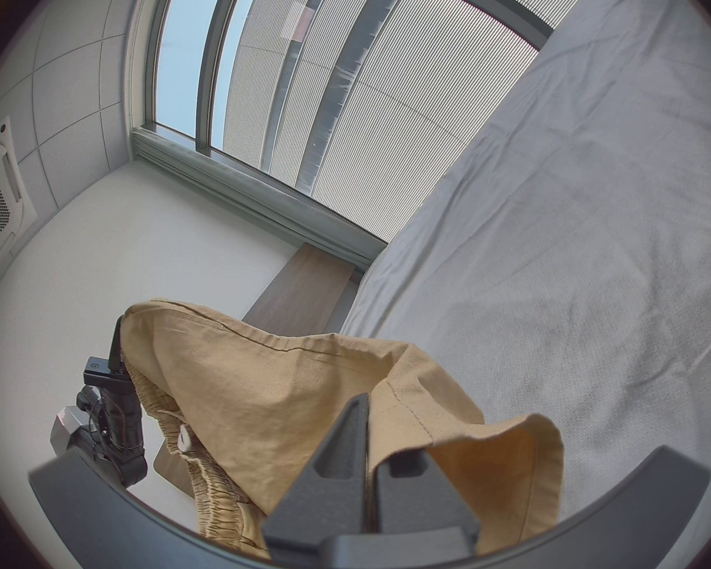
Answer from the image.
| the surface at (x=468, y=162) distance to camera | 0.566 m |
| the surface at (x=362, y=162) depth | 1.067 m |
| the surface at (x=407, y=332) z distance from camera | 0.399 m |
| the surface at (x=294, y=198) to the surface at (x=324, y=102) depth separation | 0.346 m |
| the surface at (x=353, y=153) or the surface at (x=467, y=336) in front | the surface at (x=467, y=336) |
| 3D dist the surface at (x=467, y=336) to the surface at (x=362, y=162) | 1.115 m |
